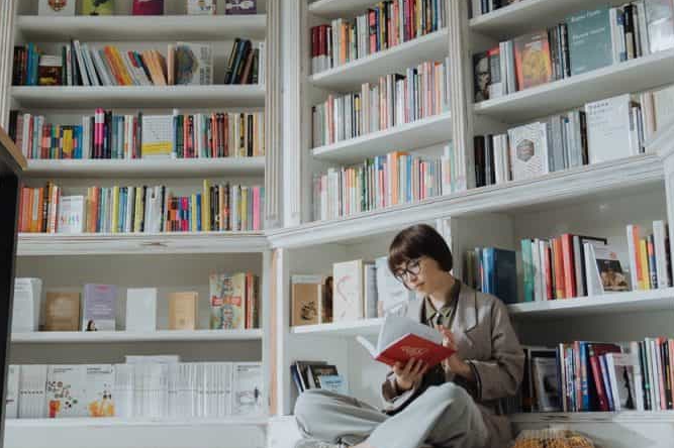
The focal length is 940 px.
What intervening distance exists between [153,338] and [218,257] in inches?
23.2

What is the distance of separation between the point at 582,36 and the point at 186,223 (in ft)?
6.81

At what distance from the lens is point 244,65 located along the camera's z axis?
4704 mm

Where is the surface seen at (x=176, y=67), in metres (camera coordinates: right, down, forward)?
(-0.82, -0.80, 4.74)

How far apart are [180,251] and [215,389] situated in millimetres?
668

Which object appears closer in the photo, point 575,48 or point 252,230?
point 575,48

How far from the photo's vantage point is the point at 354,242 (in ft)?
14.6

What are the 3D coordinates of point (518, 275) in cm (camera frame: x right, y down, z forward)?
(69, 20, 357)

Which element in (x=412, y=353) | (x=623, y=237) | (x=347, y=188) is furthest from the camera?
(x=347, y=188)

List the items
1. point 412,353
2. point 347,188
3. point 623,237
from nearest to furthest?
point 412,353, point 623,237, point 347,188

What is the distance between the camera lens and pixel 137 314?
450 centimetres

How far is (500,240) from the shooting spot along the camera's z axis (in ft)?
12.6

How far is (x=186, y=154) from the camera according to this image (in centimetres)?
459

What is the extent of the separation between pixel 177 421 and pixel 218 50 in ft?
6.27

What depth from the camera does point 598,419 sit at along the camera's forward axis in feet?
10.2

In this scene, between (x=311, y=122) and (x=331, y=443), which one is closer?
(x=331, y=443)

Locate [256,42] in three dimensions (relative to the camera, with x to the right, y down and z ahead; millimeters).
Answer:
(-412, -923, 4725)

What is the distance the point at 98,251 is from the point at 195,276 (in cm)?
55

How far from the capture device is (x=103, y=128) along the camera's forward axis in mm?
4615

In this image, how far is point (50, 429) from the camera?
4.21m

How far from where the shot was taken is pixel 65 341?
459 cm

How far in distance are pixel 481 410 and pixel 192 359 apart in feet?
6.63

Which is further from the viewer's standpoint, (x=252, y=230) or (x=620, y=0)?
(x=252, y=230)
